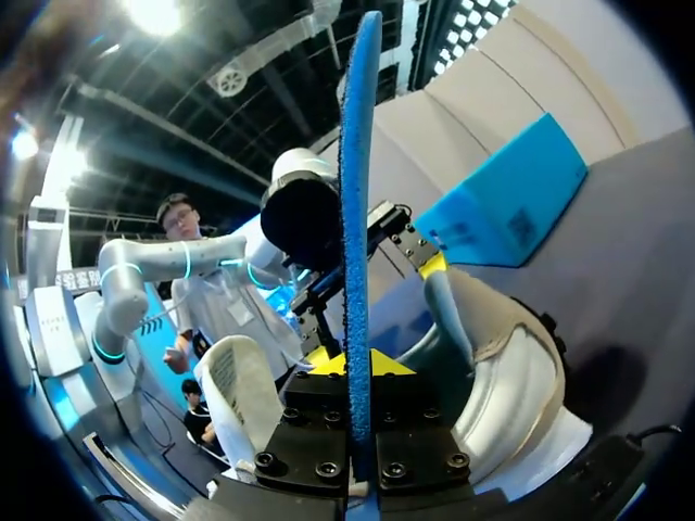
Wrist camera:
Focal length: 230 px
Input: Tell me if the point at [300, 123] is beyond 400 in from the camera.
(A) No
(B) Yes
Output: A
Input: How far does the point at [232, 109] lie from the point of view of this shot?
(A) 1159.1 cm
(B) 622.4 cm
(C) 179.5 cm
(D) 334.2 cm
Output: D
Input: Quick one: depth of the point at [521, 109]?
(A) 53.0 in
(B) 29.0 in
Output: A
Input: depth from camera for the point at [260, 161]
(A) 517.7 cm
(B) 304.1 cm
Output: A
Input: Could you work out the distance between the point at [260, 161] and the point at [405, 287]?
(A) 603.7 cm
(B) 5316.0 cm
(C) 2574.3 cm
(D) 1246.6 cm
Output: A
